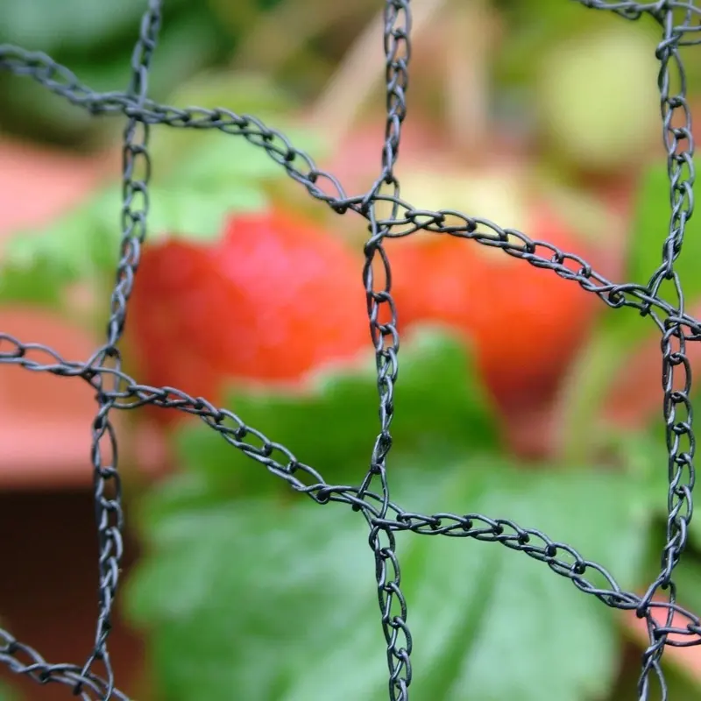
Looking at the unripe green fruit @ 601,97, how wide is it? Tell me briefly.

Somewhere near 0.7 in.

Which has the larger depth value, the unripe green fruit @ 601,97 or the red ripe fruit @ 246,307? Answer in a sentence.

The more distant is the unripe green fruit.

Let me know the depth of the green leaf @ 353,416. Answer in a sentence.

The depth is 5.2 in.

